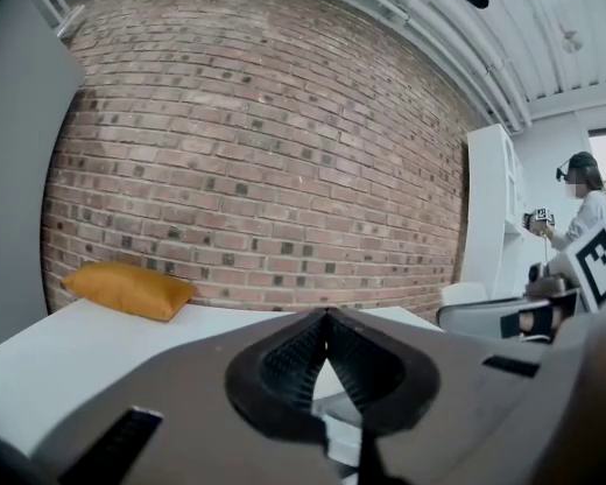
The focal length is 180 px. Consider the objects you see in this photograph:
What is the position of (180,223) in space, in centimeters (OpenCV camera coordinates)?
(-40.0, -5.4, 51.5)

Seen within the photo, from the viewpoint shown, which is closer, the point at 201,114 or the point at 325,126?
the point at 201,114

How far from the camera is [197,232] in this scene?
0.535 metres

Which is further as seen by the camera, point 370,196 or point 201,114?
point 370,196

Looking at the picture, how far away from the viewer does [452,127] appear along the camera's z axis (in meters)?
0.836

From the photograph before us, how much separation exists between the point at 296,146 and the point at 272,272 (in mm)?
462

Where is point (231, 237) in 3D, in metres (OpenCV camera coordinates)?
(-0.237, -0.015, 0.567)

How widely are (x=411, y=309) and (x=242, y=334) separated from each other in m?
1.068

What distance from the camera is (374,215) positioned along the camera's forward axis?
2.330 ft

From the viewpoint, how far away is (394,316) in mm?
671

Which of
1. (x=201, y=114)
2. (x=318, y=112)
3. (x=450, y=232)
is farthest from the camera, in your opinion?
(x=450, y=232)

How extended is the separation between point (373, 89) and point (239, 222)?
34.62 inches

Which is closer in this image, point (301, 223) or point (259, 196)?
point (259, 196)

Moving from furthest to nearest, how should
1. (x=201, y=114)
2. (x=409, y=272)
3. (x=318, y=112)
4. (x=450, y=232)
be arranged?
(x=450, y=232), (x=409, y=272), (x=318, y=112), (x=201, y=114)

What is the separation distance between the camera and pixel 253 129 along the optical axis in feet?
1.745

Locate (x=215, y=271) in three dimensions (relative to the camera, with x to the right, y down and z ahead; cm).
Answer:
(-29.4, 9.9, 56.6)

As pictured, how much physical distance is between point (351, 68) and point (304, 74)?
26.9cm

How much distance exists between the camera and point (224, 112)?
49.4cm

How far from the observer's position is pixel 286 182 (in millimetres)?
590

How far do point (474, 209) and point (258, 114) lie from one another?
132.7 centimetres

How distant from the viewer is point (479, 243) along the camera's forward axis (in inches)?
30.76

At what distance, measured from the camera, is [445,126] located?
2.652 feet

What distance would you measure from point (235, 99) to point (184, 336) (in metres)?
0.753
